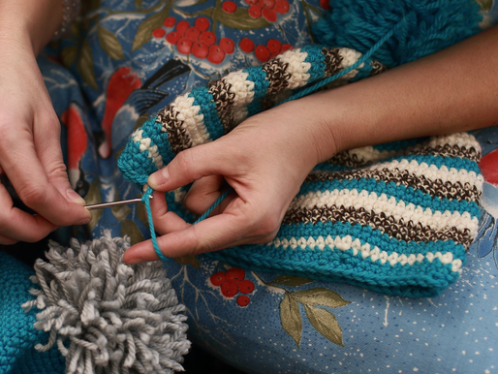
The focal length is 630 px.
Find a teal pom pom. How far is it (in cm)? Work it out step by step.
Position in the image: (399, 12)
Edges: (314, 25), (477, 6)
Apparent size = √((477 − 314)² + (25 − 6)²) = 164 px
Actual size ≈ 10.7 cm
Depth = focal length × actual size ÷ apparent size = 630 × 10.7 ÷ 164 = 41.1 cm
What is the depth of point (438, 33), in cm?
41.2
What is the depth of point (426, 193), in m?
0.392
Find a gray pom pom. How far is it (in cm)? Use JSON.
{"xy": [108, 322], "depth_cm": 38.0}
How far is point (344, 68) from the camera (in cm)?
41.3
